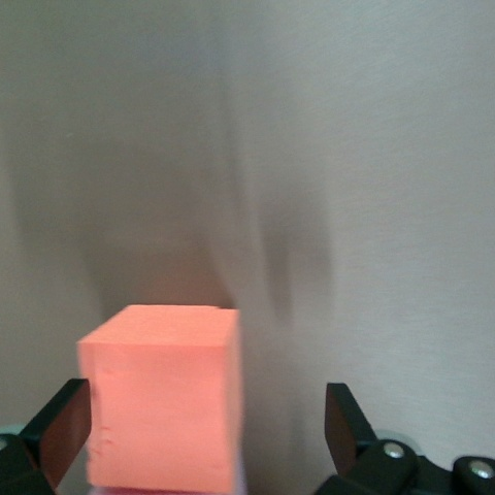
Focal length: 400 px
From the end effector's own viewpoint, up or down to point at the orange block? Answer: up
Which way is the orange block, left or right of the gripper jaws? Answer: left
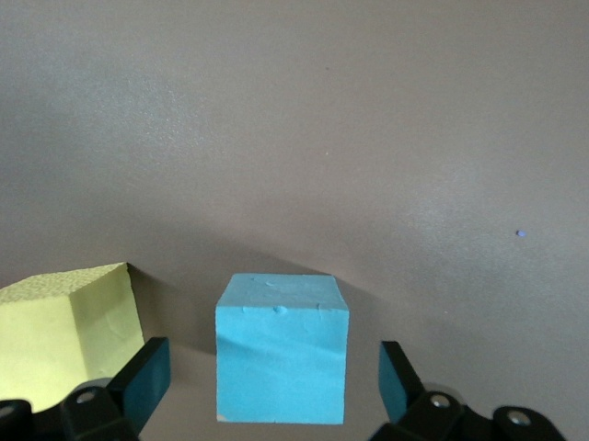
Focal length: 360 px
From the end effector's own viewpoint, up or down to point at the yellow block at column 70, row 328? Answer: up
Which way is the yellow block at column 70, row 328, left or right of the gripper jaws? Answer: left
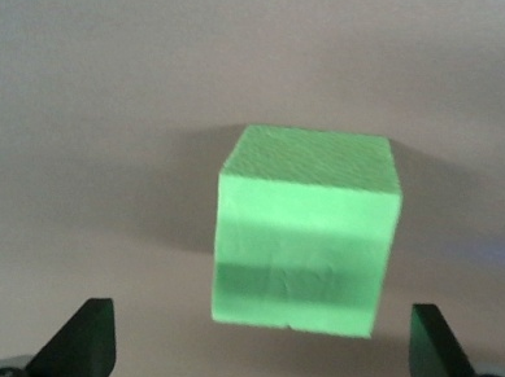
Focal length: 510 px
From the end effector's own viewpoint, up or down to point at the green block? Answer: up
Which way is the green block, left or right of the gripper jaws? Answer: right
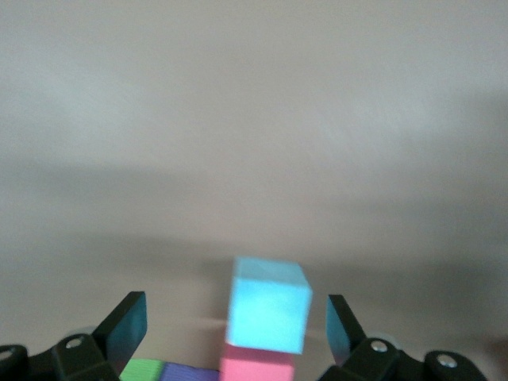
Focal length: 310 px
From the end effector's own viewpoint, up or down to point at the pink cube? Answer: down
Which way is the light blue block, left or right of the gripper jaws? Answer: right
